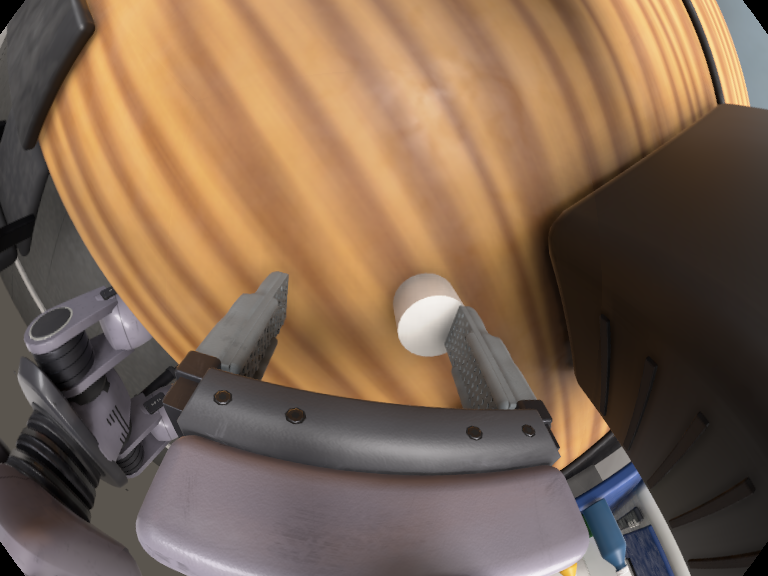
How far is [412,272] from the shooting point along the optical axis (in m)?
0.180

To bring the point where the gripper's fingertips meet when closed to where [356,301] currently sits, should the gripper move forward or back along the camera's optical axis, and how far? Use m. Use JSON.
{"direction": "forward", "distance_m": 0.034}

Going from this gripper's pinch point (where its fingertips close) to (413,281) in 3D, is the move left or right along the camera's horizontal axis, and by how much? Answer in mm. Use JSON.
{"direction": "right", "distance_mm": 26}

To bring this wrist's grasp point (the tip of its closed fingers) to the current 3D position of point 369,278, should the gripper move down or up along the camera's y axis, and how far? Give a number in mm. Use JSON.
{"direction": "up", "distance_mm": 19}

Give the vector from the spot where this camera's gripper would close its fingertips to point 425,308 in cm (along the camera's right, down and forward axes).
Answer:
(3.0, -0.2, 0.1)

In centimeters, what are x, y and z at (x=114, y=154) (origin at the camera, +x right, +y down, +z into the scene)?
(-20.4, -10.1, 12.0)

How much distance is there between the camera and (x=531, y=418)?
2.63 inches

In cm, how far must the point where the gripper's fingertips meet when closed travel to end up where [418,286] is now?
3.4

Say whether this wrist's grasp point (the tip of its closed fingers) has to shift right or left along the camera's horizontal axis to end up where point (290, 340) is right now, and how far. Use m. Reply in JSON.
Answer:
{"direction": "left", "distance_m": 0.064}

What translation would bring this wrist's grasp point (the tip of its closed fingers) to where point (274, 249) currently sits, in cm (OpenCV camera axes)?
(-6.3, -3.8, 1.4)

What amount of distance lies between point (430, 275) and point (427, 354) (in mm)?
51

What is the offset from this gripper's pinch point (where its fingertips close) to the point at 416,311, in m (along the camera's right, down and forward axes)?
(0.025, 0.000, 0.002)

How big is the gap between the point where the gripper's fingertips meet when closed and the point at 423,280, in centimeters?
4.1

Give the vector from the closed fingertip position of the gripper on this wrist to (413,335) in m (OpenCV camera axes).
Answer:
(0.024, 0.015, 0.007)

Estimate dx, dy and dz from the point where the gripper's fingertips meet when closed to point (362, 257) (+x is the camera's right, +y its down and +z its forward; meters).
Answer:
(-0.007, -0.032, 0.021)

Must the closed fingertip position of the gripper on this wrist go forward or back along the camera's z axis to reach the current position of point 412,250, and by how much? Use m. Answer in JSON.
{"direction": "forward", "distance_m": 0.021}

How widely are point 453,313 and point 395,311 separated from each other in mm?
38

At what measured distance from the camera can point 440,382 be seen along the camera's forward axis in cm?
22.7

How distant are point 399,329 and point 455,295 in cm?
3.9

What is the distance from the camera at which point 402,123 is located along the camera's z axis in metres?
0.139
